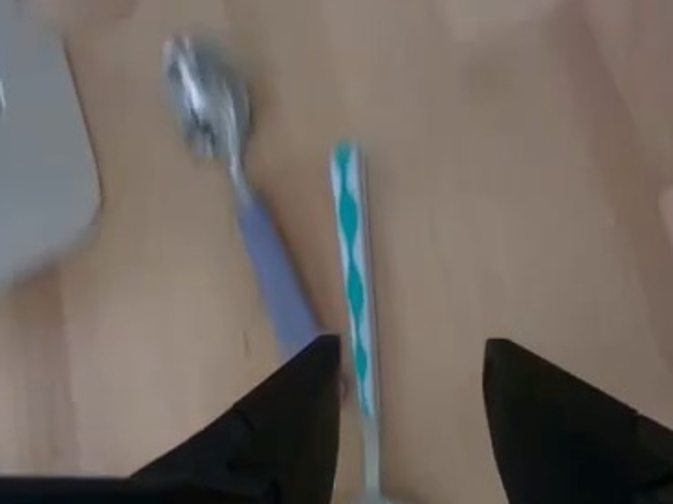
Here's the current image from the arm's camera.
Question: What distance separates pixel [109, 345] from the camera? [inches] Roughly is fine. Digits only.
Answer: 10

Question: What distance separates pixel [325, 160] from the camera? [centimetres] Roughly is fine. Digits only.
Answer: 24

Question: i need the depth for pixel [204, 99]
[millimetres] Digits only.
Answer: 252

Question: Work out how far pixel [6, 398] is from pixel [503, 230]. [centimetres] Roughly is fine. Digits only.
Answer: 24

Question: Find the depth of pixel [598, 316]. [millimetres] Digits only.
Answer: 187

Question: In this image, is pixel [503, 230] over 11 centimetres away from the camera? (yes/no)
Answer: yes

